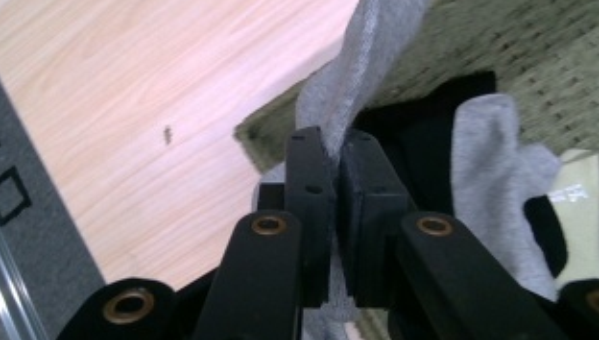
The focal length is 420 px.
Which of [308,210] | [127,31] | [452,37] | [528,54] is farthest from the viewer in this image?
[127,31]

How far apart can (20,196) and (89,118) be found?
3.034 feet

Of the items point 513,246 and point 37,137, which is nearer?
point 513,246

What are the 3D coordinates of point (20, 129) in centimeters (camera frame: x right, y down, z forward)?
(-75.0, -10.9, 111.0)

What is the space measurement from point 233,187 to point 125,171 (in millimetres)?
97

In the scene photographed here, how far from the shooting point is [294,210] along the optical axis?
0.284ft

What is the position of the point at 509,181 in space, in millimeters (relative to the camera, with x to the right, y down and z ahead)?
(129, 7, 255)

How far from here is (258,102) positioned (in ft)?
1.114

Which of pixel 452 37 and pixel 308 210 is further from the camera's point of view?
pixel 452 37

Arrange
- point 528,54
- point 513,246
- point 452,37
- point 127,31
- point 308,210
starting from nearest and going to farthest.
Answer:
point 308,210 → point 513,246 → point 452,37 → point 528,54 → point 127,31

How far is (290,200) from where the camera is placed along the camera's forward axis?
86 mm

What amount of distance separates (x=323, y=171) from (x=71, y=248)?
114.4 centimetres

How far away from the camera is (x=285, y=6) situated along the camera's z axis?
342 mm

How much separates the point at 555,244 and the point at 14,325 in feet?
4.115

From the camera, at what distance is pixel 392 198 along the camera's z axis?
85 mm

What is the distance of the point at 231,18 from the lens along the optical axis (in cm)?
34.9

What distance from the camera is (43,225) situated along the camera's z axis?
3.534 ft

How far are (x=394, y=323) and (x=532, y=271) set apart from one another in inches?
7.78

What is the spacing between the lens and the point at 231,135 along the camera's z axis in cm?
34.1

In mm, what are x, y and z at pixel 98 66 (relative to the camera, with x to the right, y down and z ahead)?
(-178, -92, 366)

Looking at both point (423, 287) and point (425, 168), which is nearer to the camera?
point (423, 287)

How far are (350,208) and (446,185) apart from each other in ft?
0.678

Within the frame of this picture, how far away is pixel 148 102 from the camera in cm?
35.6
